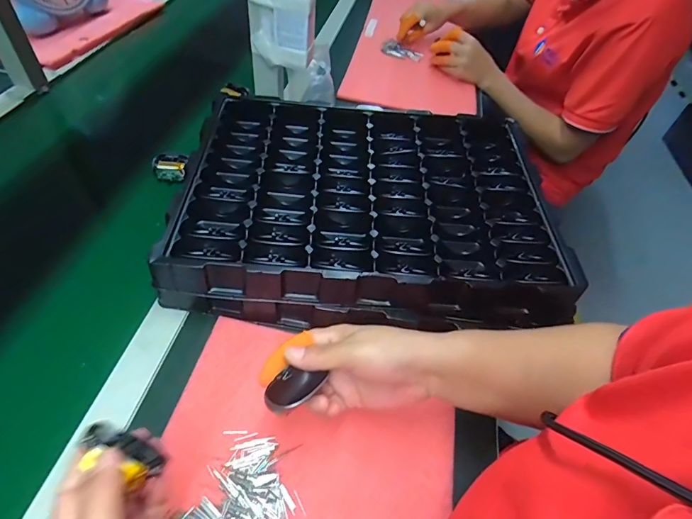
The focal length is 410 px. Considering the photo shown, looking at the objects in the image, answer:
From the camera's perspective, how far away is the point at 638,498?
19.2 cm

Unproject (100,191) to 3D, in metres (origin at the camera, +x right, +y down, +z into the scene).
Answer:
(-0.559, -0.156, 0.937)

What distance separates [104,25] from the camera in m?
0.874

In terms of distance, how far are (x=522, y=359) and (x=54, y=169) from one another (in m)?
0.911

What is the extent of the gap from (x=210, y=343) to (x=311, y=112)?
37.8 centimetres

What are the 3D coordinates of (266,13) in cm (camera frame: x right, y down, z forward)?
(-10.8, -33.2, 55.7)

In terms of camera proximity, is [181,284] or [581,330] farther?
[181,284]

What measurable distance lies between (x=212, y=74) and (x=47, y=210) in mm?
589

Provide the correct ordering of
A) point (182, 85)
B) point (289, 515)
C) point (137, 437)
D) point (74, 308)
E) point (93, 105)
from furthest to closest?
1. point (182, 85)
2. point (93, 105)
3. point (74, 308)
4. point (289, 515)
5. point (137, 437)

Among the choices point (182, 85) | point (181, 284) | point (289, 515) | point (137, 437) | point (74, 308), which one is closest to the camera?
point (137, 437)

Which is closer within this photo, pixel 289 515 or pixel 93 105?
pixel 289 515

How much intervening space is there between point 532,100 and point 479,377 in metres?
0.762

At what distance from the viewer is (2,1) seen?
0.647 metres

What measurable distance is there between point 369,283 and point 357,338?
11.6 centimetres

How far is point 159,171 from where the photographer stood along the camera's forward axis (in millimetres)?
599

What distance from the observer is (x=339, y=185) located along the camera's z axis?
53.7 centimetres

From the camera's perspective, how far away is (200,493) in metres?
0.344

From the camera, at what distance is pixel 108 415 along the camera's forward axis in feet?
1.264

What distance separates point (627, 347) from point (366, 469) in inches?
9.39

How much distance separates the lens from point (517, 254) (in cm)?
49.1

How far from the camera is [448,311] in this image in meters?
0.452

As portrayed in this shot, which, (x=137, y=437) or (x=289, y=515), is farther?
(x=289, y=515)

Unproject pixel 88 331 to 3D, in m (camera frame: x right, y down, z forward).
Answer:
(-0.482, 0.135, 0.770)
